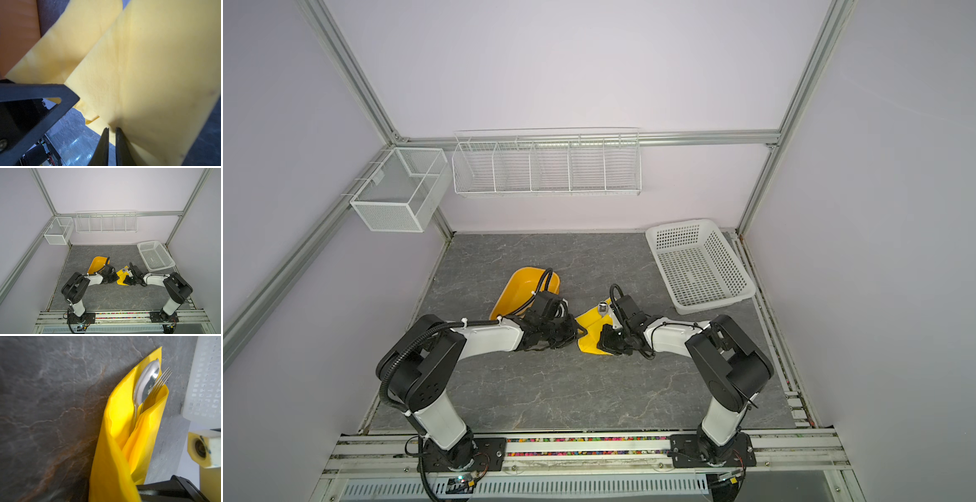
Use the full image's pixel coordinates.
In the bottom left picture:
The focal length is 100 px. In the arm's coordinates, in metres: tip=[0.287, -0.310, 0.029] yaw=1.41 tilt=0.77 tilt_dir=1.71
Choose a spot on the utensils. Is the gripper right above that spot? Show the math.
Utensils: at (145, 383)
Going straight down, the gripper lands at: (92, 476)
Error right in the image: about 0.056 m
Error up in the image: about 0.086 m
Image right, in the arm's axes = (cos(yaw), sin(yaw)) = (cos(1.41), sin(1.41)) = (0.160, 0.987)
Image up, in the arm's axes = (-sin(yaw), cos(yaw)) = (-0.987, 0.160)
Move = error right * image right + error up * image up = 0.056 * (0.160, 0.987) + 0.086 * (-0.987, 0.160) = (-0.076, 0.069) m
New position = tip + move = (0.287, -0.310) + (-0.076, 0.069) = (0.211, -0.241) m
Length of the move = sqrt((-0.076)^2 + 0.069^2) = 0.103 m
Lined up (within 0.02 m)? 0.103 >= 0.02, so no
